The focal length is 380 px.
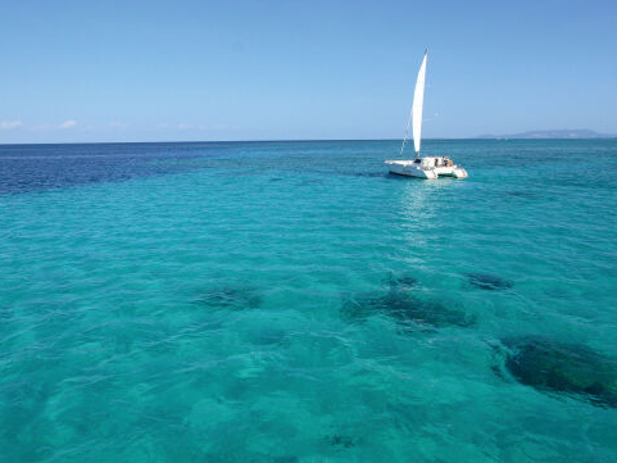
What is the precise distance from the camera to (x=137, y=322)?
10.2 metres

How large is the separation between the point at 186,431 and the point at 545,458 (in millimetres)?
5870

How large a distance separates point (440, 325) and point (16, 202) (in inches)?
1325

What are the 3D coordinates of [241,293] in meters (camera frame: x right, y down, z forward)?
(-2.11, 1.96, 12.05)

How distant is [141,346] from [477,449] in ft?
24.4

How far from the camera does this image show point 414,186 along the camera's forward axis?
3688 centimetres

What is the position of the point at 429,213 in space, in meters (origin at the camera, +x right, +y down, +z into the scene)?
(7.68, -1.13, 24.28)

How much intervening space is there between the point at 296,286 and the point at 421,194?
22.6 metres

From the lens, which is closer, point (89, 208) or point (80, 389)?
point (80, 389)

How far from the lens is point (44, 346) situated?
911 centimetres

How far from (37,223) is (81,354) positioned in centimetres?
1725

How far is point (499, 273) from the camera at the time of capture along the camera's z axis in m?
13.3

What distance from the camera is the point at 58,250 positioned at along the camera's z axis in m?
16.7

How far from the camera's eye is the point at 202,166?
6997cm

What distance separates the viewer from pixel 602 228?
62.2 feet

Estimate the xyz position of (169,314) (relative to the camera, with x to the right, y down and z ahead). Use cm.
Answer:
(-387, 234, 1065)

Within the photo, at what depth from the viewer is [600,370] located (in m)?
7.94

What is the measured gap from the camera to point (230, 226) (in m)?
21.3

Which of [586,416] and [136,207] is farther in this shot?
[136,207]

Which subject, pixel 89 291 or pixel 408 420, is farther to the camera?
pixel 89 291

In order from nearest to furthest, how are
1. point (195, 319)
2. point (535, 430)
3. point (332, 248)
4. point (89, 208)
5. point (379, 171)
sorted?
point (535, 430) → point (195, 319) → point (332, 248) → point (89, 208) → point (379, 171)

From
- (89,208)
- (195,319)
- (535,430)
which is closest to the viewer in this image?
(535,430)

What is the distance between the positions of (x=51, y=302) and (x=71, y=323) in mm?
1937
